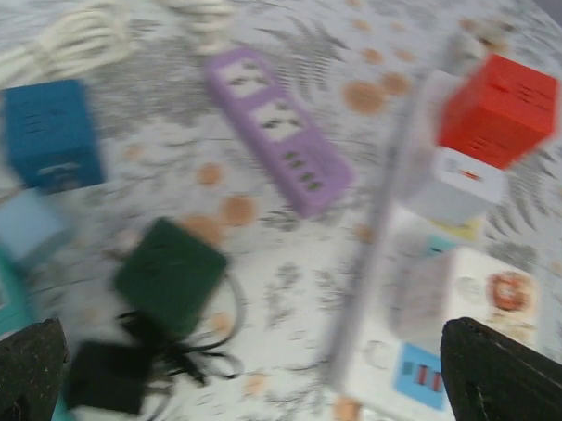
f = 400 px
the pale cube at (24,228) width across:
42 millimeters
the green cube at (170,274) distance from lens:
243 millimeters
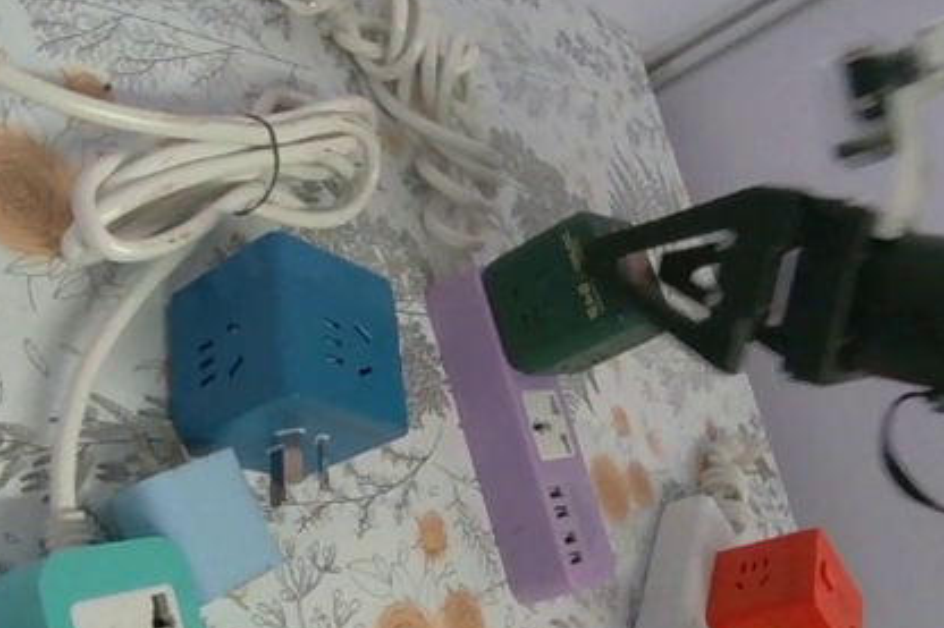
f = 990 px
the purple strip distance from lens:
444 millimeters
